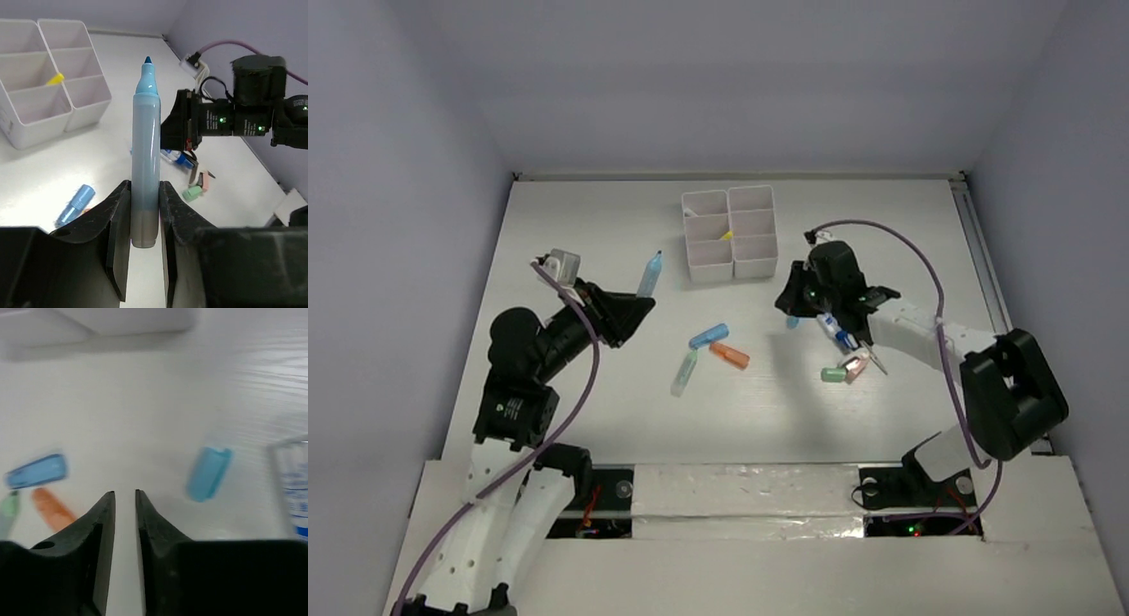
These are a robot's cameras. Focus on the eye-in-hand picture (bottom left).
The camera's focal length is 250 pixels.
The distance from the fingertips to the tube at pixel (305,500) is 129 mm.
